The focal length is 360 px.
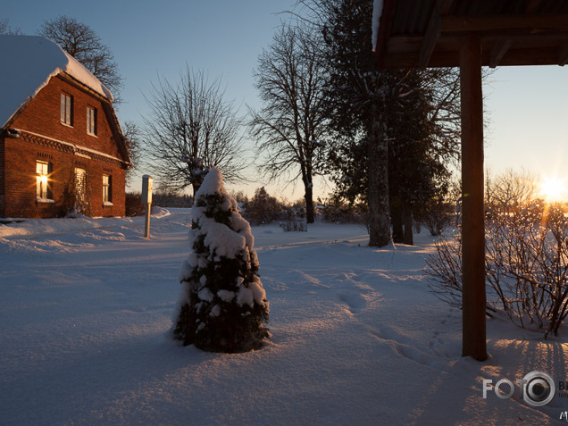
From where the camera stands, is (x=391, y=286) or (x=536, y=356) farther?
(x=391, y=286)

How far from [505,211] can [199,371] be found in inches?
174

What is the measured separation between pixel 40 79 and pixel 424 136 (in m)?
14.6

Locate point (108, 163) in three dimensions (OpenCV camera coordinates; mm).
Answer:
(-9530, -2667, 19607)

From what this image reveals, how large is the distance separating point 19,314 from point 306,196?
23217 mm

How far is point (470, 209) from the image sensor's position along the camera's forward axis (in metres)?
3.05

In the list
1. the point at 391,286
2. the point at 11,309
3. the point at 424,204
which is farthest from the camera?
the point at 424,204

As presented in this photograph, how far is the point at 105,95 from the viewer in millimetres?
18536

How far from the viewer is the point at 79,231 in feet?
48.4

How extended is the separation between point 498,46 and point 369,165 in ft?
27.4

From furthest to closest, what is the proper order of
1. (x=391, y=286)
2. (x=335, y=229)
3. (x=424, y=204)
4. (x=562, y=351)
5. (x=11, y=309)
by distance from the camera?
(x=335, y=229), (x=424, y=204), (x=391, y=286), (x=11, y=309), (x=562, y=351)

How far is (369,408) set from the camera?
2.34 metres

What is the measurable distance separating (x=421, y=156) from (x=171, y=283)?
429 inches

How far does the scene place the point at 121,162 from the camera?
69.5ft

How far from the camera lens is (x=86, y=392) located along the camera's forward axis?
251 cm

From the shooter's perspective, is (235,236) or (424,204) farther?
(424,204)

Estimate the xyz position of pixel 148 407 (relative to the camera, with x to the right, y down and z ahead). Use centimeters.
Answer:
(-88, 127, 234)

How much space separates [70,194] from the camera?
1595 cm

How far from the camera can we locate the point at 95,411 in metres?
2.28

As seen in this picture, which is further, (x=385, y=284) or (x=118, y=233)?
(x=118, y=233)

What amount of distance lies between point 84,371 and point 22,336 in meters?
1.33

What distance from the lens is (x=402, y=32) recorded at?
3567mm

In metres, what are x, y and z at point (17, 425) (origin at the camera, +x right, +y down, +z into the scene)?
(-1.58, 1.26, 2.14)
